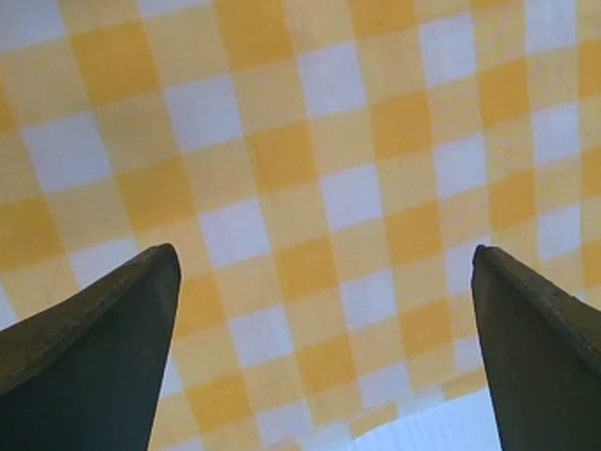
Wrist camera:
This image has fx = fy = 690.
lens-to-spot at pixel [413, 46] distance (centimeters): 26.5
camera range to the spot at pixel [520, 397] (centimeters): 11.5
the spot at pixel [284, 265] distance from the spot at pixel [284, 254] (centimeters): 0.5
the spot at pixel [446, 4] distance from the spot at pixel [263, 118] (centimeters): 8.4
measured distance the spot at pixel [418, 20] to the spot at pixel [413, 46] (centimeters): 1.0
